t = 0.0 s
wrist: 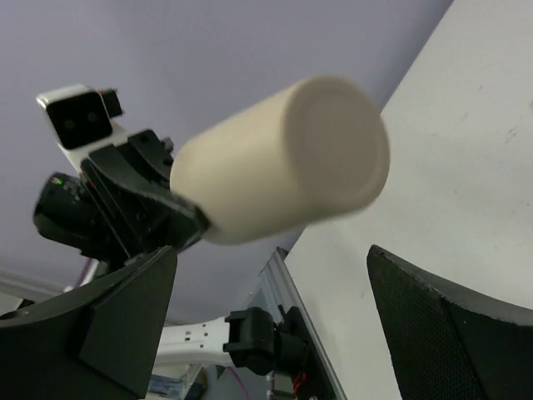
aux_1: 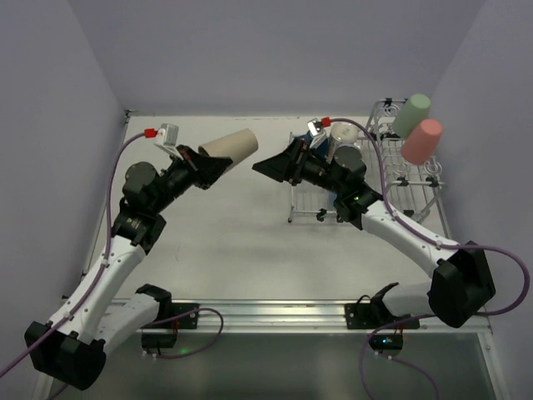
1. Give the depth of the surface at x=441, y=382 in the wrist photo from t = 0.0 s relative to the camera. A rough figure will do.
About 3 inches.
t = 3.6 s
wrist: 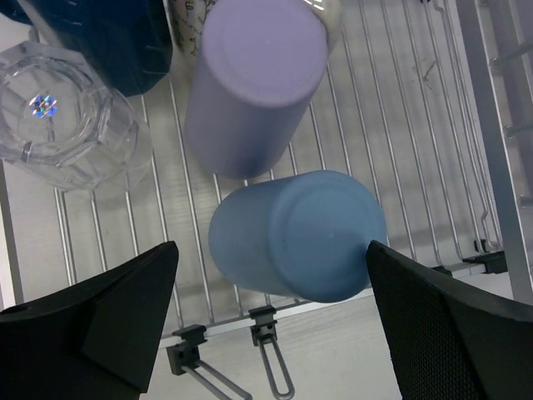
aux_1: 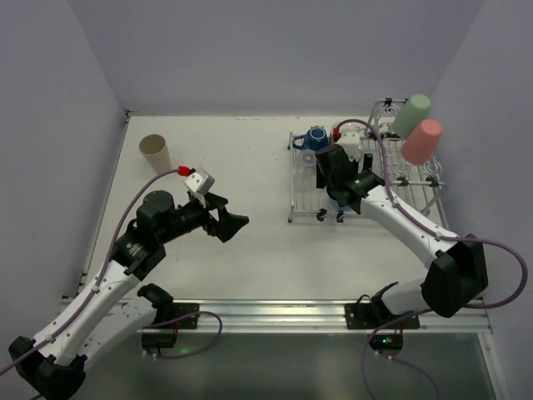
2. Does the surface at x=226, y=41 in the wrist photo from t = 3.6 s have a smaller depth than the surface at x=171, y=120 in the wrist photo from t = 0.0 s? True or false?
True.
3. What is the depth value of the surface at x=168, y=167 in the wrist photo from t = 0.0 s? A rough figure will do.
About 10 inches.
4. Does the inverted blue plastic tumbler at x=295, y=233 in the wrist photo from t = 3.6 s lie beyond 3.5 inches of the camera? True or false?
True.
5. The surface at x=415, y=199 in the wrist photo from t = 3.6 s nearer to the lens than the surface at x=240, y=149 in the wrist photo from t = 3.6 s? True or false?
False.
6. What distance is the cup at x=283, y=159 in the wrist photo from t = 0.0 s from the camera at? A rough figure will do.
About 5 inches.
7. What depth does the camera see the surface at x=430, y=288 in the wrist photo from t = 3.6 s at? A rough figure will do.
About 4 inches.
